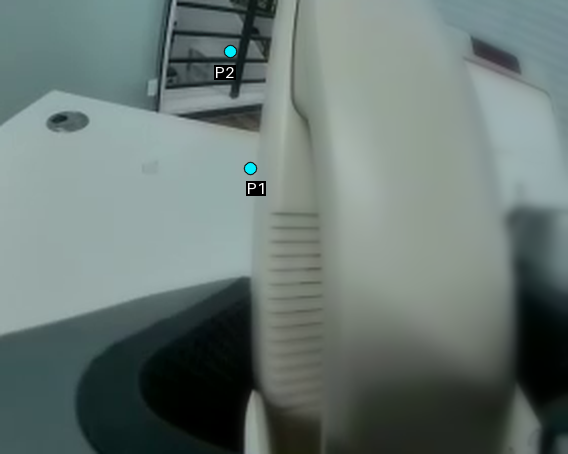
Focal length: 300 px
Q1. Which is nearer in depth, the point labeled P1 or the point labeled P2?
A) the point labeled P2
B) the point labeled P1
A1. B) the point labeled P1

